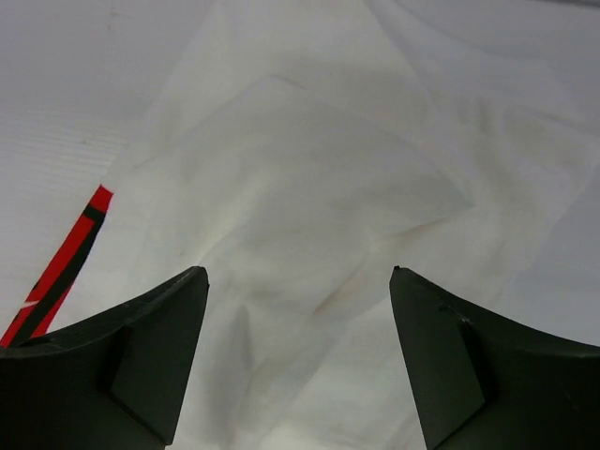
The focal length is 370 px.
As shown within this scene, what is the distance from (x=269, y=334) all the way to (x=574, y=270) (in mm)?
186

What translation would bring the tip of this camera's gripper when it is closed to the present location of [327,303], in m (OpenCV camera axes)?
(0.018, 0.026, 0.066)

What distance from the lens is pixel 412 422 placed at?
8.52 inches

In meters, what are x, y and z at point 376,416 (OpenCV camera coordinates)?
(0.047, 0.114, 0.215)

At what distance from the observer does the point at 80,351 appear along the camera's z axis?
6.8cm

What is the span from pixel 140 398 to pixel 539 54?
26.8cm

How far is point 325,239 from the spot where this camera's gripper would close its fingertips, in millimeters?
69

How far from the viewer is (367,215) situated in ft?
0.71

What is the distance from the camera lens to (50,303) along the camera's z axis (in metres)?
0.21

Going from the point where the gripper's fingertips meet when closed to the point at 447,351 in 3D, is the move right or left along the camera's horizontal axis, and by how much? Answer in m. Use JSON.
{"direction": "right", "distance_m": 0.038}

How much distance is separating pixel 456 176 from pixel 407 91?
58 millimetres

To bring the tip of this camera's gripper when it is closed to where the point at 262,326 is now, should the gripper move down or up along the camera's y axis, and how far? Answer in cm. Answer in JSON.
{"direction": "down", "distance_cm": 3.9}

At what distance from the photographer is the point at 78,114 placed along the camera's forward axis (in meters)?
0.21

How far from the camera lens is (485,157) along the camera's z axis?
218 millimetres

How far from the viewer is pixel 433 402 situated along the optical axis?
4.01 inches

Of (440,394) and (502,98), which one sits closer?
(440,394)

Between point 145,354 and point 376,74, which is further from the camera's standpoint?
point 376,74

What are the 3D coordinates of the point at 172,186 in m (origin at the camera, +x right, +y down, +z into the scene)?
(-0.072, -0.022, 0.213)

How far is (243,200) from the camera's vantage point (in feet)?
0.70

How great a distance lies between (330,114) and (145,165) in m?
0.11

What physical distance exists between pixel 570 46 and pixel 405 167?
0.410 feet

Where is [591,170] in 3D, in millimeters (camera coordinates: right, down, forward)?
(177, -32, 220)

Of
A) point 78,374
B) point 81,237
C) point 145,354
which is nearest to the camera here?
point 78,374

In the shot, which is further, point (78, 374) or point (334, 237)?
point (334, 237)

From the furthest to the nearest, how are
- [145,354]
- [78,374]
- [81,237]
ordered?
[81,237], [145,354], [78,374]

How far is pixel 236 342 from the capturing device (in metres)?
0.21

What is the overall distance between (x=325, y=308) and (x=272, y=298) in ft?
0.10
